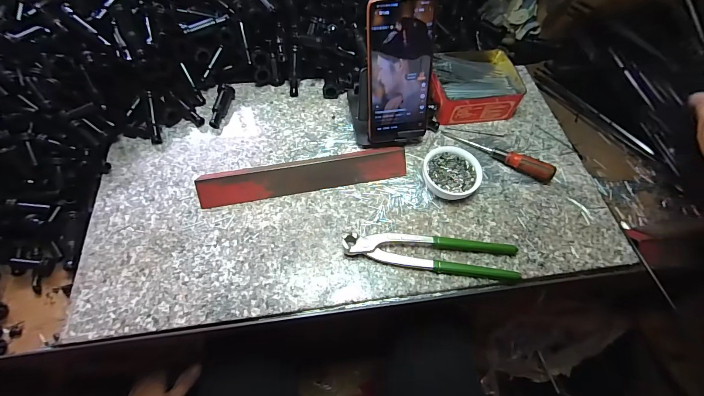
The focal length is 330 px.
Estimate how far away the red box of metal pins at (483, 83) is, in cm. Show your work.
Opposite edges: (430, 88), (526, 88)
Physical size parallel to the image plane ≈ 14.4 cm
Size in the image = 526 - 430 = 96 px
Distance from the camera = focal length * physical size / size in the image = 330 * 14.4 / 96 = 49.5 cm
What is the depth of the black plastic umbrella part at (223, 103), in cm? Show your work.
Opposite edges: (228, 84), (216, 129)
Physical size parallel to the image plane ≈ 6.5 cm
Size in the image = sqrt((228 - 216)^2 + (129 - 84)^2) = 47 px
Distance from the camera = focal length * physical size / size in the image = 330 * 6.5 / 47 = 45.6 cm
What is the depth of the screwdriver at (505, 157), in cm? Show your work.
Opposite edges: (441, 131), (553, 176)
Physical size parallel to the image plane ≈ 16.3 cm
Size in the image = sqrt((553 - 441)^2 + (176 - 131)^2) = 121 px
Distance from the camera = focal length * physical size / size in the image = 330 * 16.3 / 121 = 44.5 cm
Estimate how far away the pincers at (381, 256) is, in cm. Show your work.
Opposite edges: (343, 252), (518, 273)
Physical size parallel to the image plane ≈ 20.3 cm
Size in the image = sqrt((518 - 343)^2 + (273 - 252)^2) = 176 px
Distance from the camera = focal length * physical size / size in the image = 330 * 20.3 / 176 = 38.1 cm
